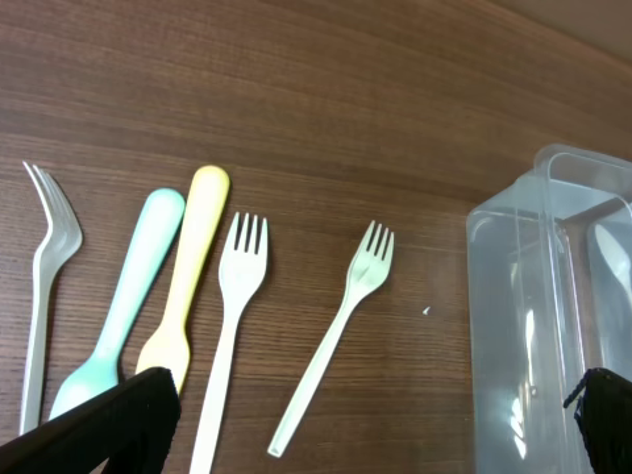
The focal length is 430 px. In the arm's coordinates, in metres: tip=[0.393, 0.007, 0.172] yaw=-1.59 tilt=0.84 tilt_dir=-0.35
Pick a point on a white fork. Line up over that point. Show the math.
White fork: pixel (57, 249)
Spot straight below the gripper: (275, 382)
Offset right in the image ≈ -0.125 m
Offset up in the image ≈ 0.067 m
Image right, in the arm's axes = (cos(yaw), sin(yaw)) = (cos(-1.59), sin(-1.59)) = (-0.019, -1.000)
Image up, in the arm's axes = (-sin(yaw), cos(yaw)) = (1.000, -0.019)
Move = offset right × image right + offset up × image up = -0.125 × (-0.019, -1.000) + 0.067 × (1.000, -0.019) = (0.069, 0.124) m
New position = tip + move = (0.393, 0.007) + (0.069, 0.124) = (0.462, 0.131) m
Length of the move = √(0.069² + 0.124²) = 0.142 m
Lined up already (within 0.02 m)? 0.142 ≥ 0.02, so no
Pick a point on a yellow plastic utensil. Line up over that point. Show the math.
Yellow plastic utensil: pixel (165, 353)
Spot straight below the gripper: (275, 382)
Offset right in the image ≈ -0.063 m
Offset up in the image ≈ 0.014 m
Image right, in the arm's axes = (cos(yaw), sin(yaw)) = (cos(-1.59), sin(-1.59)) = (-0.019, -1.000)
Image up, in the arm's axes = (-sin(yaw), cos(yaw)) = (1.000, -0.019)
Move = offset right × image right + offset up × image up = -0.063 × (-0.019, -1.000) + 0.014 × (1.000, -0.019) = (0.015, 0.063) m
New position = tip + move = (0.393, 0.007) + (0.015, 0.063) = (0.408, 0.070) m
Length of the move = √(0.015² + 0.063²) = 0.065 m
Lined up already (within 0.02 m)? 0.065 ≥ 0.02, so no
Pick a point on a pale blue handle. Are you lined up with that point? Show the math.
Pale blue handle: pixel (159, 219)
Spot straight below the gripper: (275, 382)
Offset right in the image ≈ -0.077 m
Offset up in the image ≈ 0.091 m
Image right, in the arm's axes = (cos(yaw), sin(yaw)) = (cos(-1.59), sin(-1.59)) = (-0.019, -1.000)
Image up, in the arm's axes = (-sin(yaw), cos(yaw)) = (1.000, -0.019)
Move = offset right × image right + offset up × image up = -0.077 × (-0.019, -1.000) + 0.091 × (1.000, -0.019) = (0.092, 0.075) m
New position = tip + move = (0.393, 0.007) + (0.092, 0.075) = (0.485, 0.082) m
Length of the move = √(0.092² + 0.075²) = 0.119 m
Lined up (within 0.02 m)? 0.119 ≥ 0.02, so no
